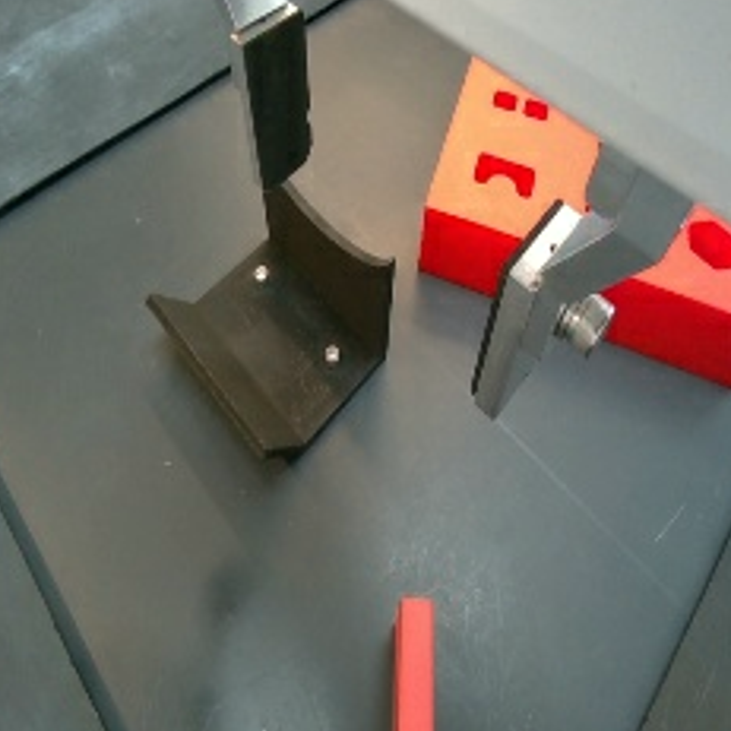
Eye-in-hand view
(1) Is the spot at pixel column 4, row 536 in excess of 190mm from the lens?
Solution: yes
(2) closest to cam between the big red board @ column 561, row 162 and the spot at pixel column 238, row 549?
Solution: The spot at pixel column 238, row 549 is nearer the lens.
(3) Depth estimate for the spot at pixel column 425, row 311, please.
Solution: The spot at pixel column 425, row 311 sits about 363mm away.
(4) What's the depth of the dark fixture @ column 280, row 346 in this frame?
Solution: Approximately 337mm.
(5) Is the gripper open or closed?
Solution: The gripper is open.
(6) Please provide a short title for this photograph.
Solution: Robot gripper above a work surface
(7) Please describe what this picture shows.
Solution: Two gripper fingers are seen above a dark grey surface that holds a black bracket fastened with two screws, a red and orange block with cut-outs, and a narrow red bar.
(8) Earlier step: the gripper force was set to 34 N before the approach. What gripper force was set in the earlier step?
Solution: 34 N
